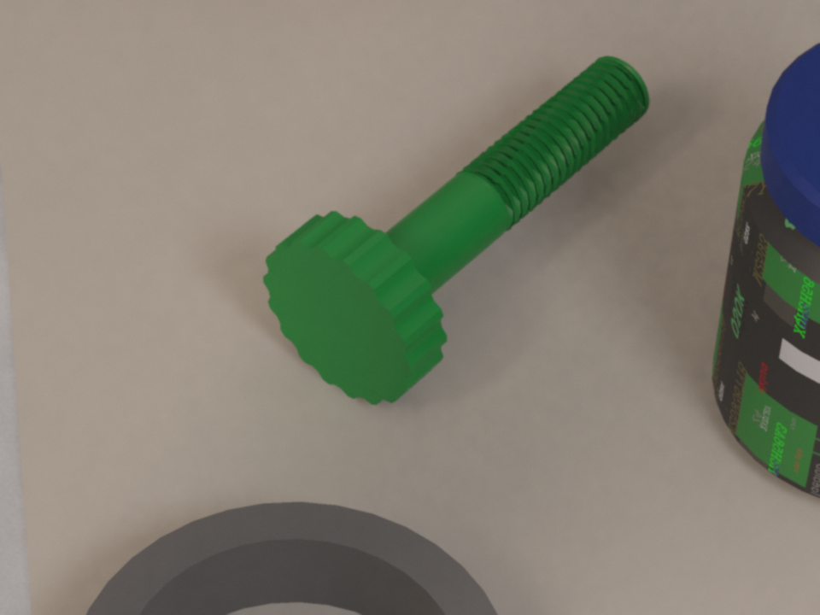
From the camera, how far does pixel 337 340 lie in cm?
69.5

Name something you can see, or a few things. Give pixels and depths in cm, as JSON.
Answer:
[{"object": "bolt", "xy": [389, 278], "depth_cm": 67.4}]

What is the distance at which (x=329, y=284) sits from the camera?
0.683 metres

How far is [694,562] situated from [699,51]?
0.182 meters

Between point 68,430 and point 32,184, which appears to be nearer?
point 68,430

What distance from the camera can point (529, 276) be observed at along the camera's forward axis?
2.418 ft

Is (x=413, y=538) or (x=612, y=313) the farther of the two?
(x=612, y=313)

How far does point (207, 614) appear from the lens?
65.7cm

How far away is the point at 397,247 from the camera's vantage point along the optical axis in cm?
69.6

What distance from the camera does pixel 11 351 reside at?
0.716m

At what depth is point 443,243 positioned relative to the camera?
70.1cm

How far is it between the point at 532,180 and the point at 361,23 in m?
0.106

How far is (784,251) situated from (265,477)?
0.461 feet

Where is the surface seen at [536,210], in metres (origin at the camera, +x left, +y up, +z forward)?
(-0.034, 0.026, 0.754)

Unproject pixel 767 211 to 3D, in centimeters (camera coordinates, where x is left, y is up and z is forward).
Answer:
(-8.1, 2.2, 64.5)

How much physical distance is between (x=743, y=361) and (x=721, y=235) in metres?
0.081

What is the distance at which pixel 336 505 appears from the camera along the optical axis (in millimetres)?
653

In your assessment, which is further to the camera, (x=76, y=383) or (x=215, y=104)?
(x=215, y=104)
